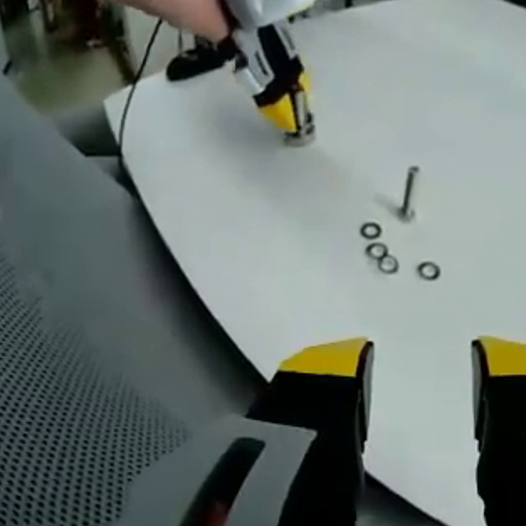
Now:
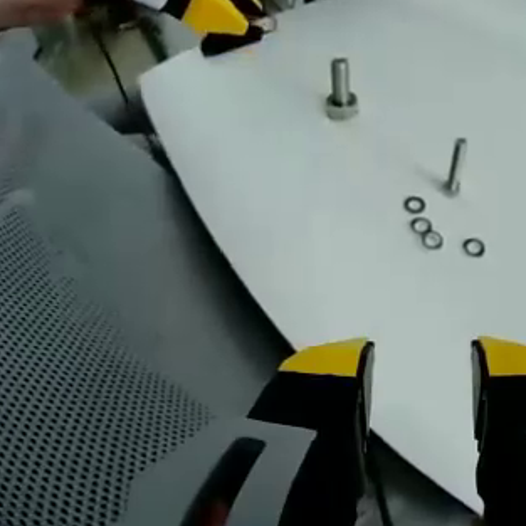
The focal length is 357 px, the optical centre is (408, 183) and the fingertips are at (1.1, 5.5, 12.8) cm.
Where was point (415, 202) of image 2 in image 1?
[371, 228]
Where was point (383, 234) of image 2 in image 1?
[339, 259]
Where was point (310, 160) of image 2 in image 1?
[268, 187]
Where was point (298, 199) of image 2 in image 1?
[256, 225]
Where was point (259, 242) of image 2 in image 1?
[220, 267]
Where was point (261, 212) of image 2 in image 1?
[221, 238]
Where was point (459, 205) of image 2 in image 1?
[414, 230]
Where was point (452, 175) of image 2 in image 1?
[407, 202]
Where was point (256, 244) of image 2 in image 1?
[217, 269]
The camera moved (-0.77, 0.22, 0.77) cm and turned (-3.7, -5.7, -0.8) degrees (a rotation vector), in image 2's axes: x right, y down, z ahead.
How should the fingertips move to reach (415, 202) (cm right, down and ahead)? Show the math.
Same point in image 1: (371, 228)
Lens distortion: small
Without the rotation = (371, 228) rotated by (3.7, 5.7, 0.8) degrees = (406, 204)
Shift in x = 406 - 415 = -9 px, too small to triangulate
Depth ≈ 31.2 cm
Right of the camera = (x - centre x) · depth / focal length = (415 - 408) · 31.2 / 357 = 0.6 cm
Down from the camera = (y - centre y) · depth / focal length = (202 - 183) · 31.2 / 357 = 1.7 cm
From the fingertips = (right, down, depth) - fingertips = (0.6, 1.7, 31.2) - (1.1, 5.5, 12.8) = (-0.5, -3.8, 18.4) cm
Between the fingers? no
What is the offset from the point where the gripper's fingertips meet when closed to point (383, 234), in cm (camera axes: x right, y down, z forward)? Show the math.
Same point in image 1: (339, 259)
Lens distortion: small
Without the rotation = (339, 259) rotated by (3.7, 5.7, 0.8) degrees = (375, 234)
Shift in x = 375 - 383 = -8 px, too small to triangulate
Depth ≈ 28.8 cm
Right of the camera = (x - centre x) · depth / focal length = (383 - 408) · 28.8 / 357 = -2.0 cm
Down from the camera = (y - centre y) · depth / focal length = (234 - 183) · 28.8 / 357 = 4.1 cm
From the fingertips = (right, down, depth) - fingertips = (-2.0, 4.1, 28.8) - (1.1, 5.5, 12.8) = (-3.1, -1.4, 16.0) cm
Between the fingers? no
